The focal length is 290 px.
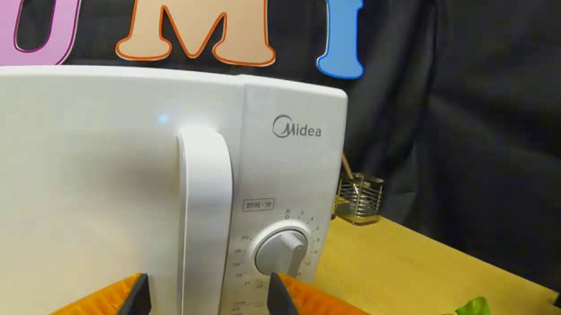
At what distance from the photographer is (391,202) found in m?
0.887

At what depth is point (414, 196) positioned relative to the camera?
35.73 inches

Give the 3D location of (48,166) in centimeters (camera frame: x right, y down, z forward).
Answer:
(-10.7, 0.5, 10.2)

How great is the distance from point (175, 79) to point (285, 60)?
54.8 centimetres

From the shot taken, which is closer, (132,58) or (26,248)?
(26,248)

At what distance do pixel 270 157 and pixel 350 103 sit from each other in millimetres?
620

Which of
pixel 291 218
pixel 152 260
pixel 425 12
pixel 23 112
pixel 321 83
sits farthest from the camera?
pixel 425 12

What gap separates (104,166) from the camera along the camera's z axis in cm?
11.6

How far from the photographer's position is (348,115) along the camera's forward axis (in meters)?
0.728

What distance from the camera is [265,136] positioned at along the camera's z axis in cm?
15.4

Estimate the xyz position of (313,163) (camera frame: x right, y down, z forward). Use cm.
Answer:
(2.0, 0.4, 17.3)

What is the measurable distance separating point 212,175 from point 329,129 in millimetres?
81

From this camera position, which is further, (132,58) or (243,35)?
(243,35)

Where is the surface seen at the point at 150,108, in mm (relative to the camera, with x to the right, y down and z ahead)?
(-59, -26, 122)

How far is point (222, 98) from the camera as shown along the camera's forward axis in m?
0.139

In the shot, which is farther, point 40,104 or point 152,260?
point 152,260

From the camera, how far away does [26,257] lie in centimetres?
10.1

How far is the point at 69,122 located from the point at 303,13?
2.150 feet

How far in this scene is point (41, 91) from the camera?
9.4 centimetres

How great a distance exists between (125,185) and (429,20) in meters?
1.051

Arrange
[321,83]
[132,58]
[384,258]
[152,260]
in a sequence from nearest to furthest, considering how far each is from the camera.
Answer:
[152,260]
[384,258]
[132,58]
[321,83]

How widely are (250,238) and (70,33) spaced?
1.953 feet

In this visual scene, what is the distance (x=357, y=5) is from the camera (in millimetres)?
679
